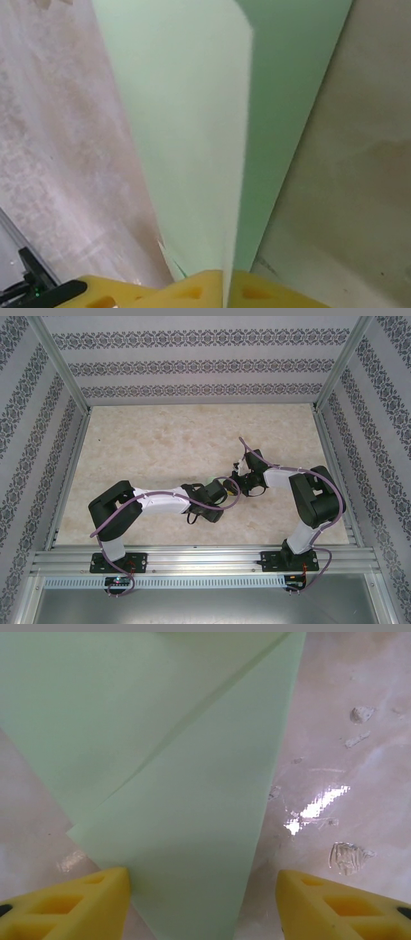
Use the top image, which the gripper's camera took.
Question: What's the distance from my viewpoint to pixel x=371, y=39? (Unit: millimeters)
Answer: 70

Question: What's the distance from my viewpoint to pixel x=369, y=180? (Unit: millimeters)
Answer: 82

Question: What's the distance from my viewpoint to pixel x=408, y=28? (Unit: millimeters)
Answer: 64

Question: What's the distance from my viewpoint to pixel x=38, y=186? (Unit: millimeters)
Answer: 329

Question: What's the distance from my viewpoint to pixel x=142, y=273? (Unit: millimeters)
Answer: 216

